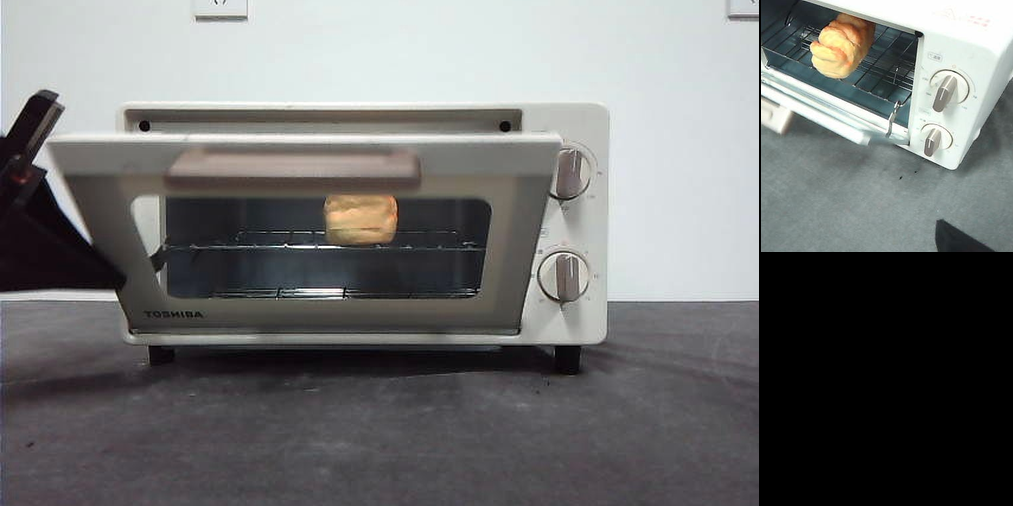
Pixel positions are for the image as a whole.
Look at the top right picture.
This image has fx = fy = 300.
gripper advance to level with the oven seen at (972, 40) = 15.0 centimeters
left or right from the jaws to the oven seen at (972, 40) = Right
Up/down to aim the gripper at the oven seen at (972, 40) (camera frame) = Up
